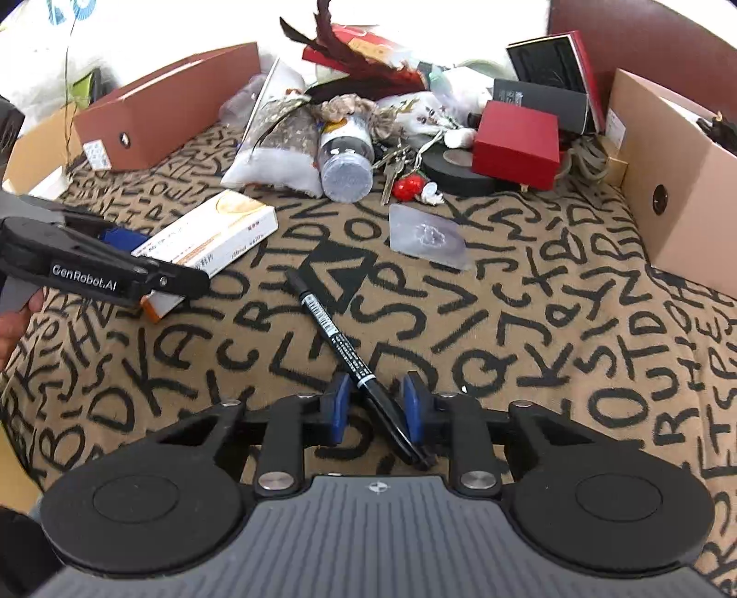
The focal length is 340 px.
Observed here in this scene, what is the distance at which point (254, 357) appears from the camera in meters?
0.172

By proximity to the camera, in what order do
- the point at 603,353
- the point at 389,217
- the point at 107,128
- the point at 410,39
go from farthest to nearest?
1. the point at 410,39
2. the point at 107,128
3. the point at 389,217
4. the point at 603,353

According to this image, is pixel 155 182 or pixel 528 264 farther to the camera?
pixel 155 182

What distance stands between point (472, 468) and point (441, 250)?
17.4 cm

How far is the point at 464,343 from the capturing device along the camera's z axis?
6.92 inches

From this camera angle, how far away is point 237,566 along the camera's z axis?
0.115 feet

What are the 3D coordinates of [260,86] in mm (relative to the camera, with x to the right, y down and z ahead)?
(-159, -290, 383)

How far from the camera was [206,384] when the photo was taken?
0.162 meters

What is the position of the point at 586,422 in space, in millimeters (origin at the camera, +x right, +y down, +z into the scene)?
(104, 61, 141)

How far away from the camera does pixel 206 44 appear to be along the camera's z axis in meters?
0.464

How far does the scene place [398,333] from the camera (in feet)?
0.594

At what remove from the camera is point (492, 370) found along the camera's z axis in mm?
165

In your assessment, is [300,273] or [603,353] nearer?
[603,353]

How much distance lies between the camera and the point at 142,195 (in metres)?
0.300

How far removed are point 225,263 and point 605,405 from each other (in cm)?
23.7

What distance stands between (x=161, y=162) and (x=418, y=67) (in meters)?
0.340

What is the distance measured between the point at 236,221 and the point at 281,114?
0.117 metres

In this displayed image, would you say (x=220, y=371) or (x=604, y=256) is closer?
(x=220, y=371)

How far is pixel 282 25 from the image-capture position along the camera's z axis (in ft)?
0.813

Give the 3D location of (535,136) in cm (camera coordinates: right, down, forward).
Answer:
(12.5, -13.0, 23.0)

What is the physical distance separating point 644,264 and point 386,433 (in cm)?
23.2

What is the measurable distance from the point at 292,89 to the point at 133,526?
359mm

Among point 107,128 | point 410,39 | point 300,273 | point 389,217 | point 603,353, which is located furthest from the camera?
point 410,39
